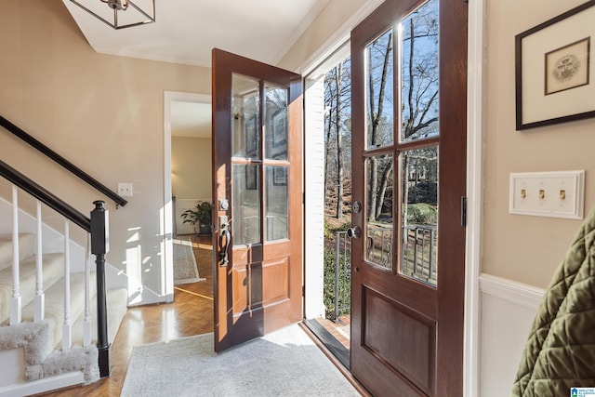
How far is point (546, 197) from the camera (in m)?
0.840
